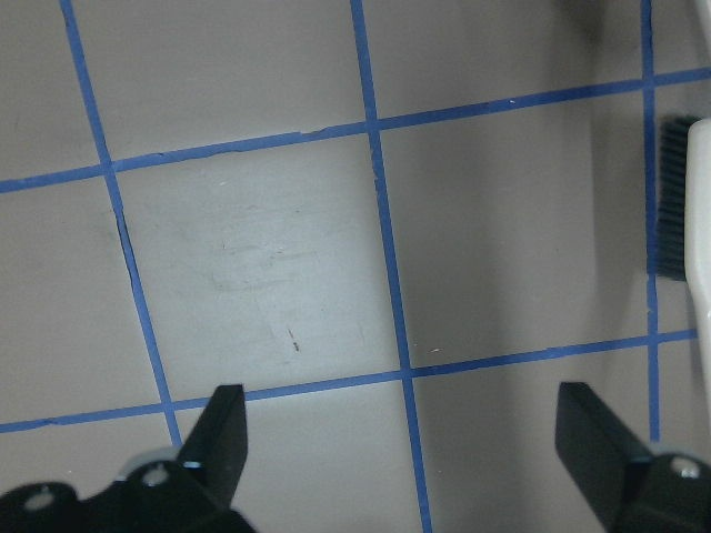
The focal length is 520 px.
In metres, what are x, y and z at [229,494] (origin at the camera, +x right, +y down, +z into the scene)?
(-0.033, 0.055, 0.125)

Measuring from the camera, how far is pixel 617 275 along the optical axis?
484 mm

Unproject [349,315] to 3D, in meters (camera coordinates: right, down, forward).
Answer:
(-0.014, 0.048, 0.492)

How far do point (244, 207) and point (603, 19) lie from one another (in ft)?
1.136

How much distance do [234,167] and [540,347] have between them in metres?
0.331

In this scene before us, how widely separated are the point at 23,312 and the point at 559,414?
513mm

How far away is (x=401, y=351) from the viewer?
1.642 ft

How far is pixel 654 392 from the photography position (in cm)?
51.1

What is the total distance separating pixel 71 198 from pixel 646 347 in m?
0.554

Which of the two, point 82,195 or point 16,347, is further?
point 16,347

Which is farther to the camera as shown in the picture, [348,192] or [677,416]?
[677,416]

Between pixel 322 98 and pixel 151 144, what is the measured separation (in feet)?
0.512

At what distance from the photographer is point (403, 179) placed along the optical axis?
0.464 metres

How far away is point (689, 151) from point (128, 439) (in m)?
0.575

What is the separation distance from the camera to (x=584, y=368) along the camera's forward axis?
50.5cm

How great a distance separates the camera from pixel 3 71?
442mm

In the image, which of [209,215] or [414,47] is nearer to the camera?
[414,47]

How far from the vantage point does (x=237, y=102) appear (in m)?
0.449

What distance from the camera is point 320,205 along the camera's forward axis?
469mm

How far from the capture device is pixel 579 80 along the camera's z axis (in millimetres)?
445

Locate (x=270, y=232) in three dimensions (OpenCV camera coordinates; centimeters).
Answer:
(-8.6, -3.0, 47.4)
